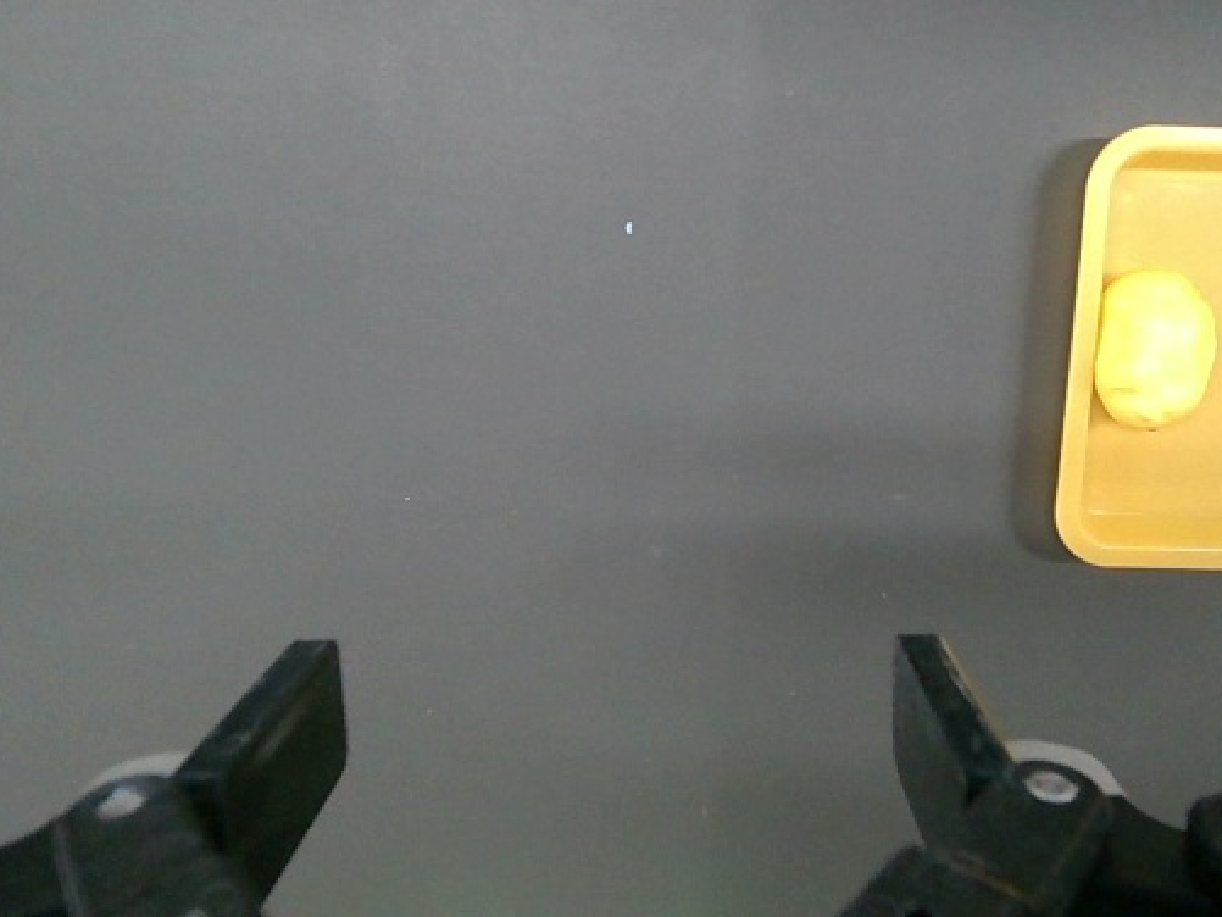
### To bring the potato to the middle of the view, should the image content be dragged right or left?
Left

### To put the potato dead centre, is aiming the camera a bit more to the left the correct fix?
No

